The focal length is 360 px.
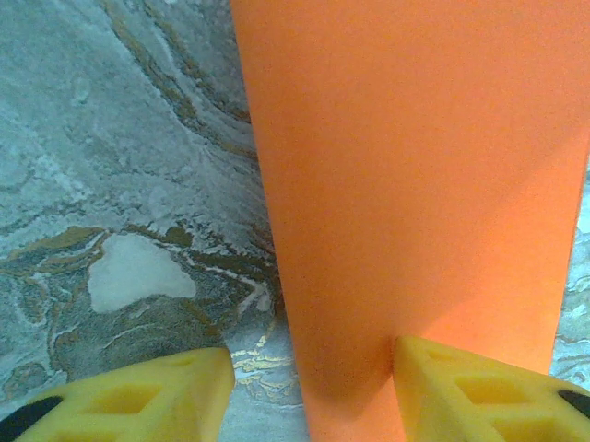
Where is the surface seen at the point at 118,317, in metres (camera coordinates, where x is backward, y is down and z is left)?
(-0.079, 0.021, 0.040)

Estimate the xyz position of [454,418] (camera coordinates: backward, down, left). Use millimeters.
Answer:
(-58, 32, -25)

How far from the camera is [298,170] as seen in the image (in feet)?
0.25

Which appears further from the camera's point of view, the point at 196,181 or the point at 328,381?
the point at 328,381

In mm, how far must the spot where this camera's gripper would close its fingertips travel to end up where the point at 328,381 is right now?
12

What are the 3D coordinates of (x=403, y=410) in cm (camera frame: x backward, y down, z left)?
(-8.6, 4.5, -2.5)

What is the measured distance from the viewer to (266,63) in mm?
68

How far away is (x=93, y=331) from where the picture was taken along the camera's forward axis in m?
0.08

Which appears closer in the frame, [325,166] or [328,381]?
[325,166]

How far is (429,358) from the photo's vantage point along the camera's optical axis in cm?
7.5

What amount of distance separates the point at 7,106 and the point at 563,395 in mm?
107

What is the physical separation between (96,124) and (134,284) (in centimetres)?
3.4

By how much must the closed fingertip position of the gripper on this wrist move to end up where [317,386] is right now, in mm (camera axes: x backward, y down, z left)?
(-5, 10, -4)

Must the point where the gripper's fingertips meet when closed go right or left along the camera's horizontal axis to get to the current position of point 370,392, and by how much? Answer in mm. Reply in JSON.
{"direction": "right", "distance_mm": 19}

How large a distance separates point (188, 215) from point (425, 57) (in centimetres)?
6.0

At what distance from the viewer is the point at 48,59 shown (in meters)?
0.06

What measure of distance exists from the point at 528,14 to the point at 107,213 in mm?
99

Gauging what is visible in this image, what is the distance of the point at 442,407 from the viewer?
0.206ft

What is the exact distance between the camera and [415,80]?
0.08 metres

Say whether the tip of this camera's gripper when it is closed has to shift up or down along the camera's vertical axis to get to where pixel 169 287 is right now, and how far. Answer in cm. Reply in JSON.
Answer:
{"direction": "up", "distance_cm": 2.0}

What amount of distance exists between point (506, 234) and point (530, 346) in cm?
4.6

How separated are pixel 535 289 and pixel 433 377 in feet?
0.20

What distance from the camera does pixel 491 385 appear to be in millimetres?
70

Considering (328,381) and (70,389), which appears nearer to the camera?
(70,389)

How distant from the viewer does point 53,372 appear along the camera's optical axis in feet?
0.26
